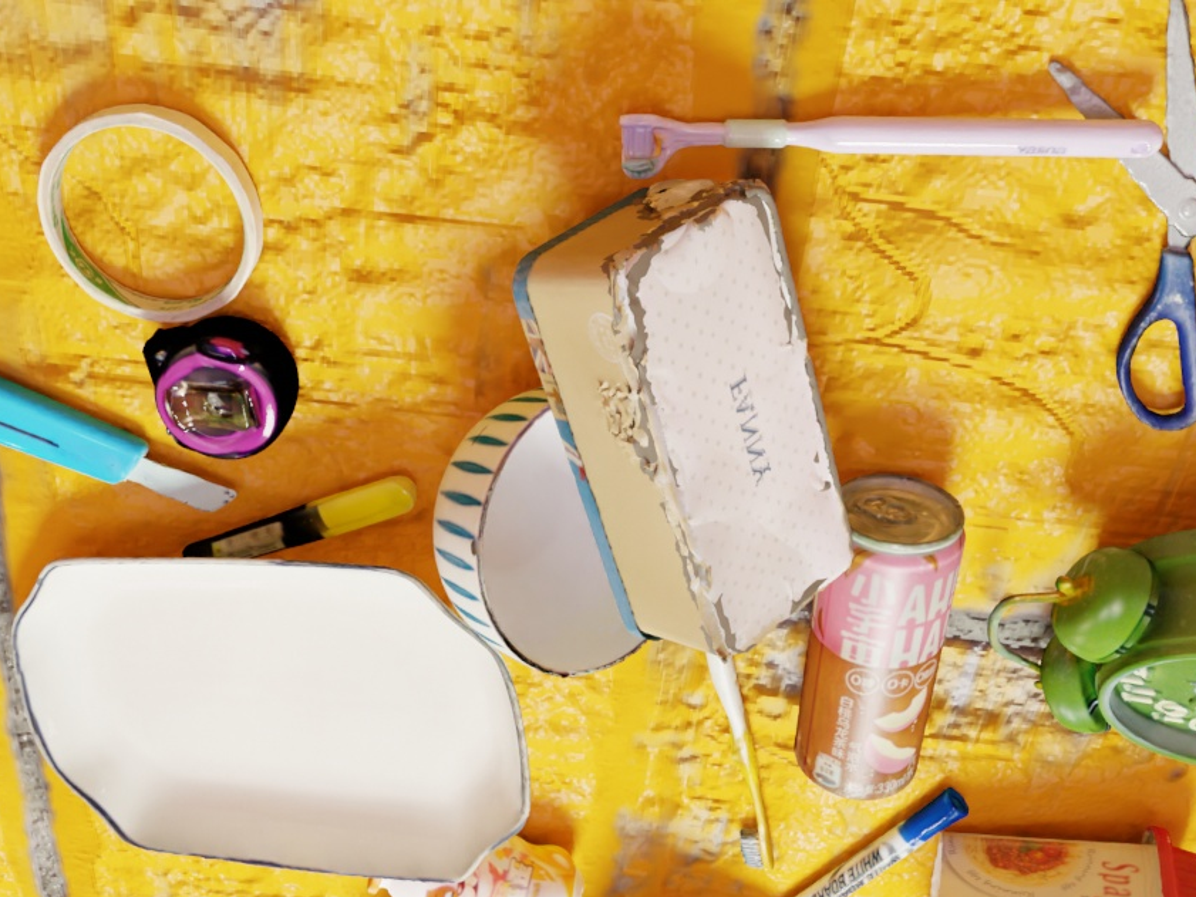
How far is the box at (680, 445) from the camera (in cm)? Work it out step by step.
Edge pixels: (618, 201), (762, 638)
Actual size across the view ~ 17.4 cm
Size in pixels = sqrt((762 - 618)**2 + (638 - 201)**2) = 460 px
Focal length ~ 1300 px
Distance = focal length * actual size / size in pixels = 1300 * 17.4 / 460 = 49.2 cm
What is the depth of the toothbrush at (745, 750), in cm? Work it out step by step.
Edge pixels: (719, 653), (763, 869)
Actual size across the view ~ 10.9 cm
Size in pixels = sqrt((763 - 719)**2 + (869 - 653)**2) = 220 px
Distance = focal length * actual size / size in pixels = 1300 * 10.9 / 220 = 64.4 cm
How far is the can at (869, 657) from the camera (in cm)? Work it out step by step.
Edge pixels: (908, 477), (838, 795)
Actual size across the view ~ 14.4 cm
Size in pixels = sqrt((908 - 838)**2 + (795 - 477)**2) = 326 px
Distance = focal length * actual size / size in pixels = 1300 * 14.4 / 326 = 57.4 cm
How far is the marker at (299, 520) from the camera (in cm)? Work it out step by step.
Edge pixels: (186, 556), (413, 483)
Actual size across the view ~ 10.8 cm
Size in pixels = sqrt((413 - 186)**2 + (556 - 483)**2) = 238 px
Distance = focal length * actual size / size in pixels = 1300 * 10.8 / 238 = 59.0 cm
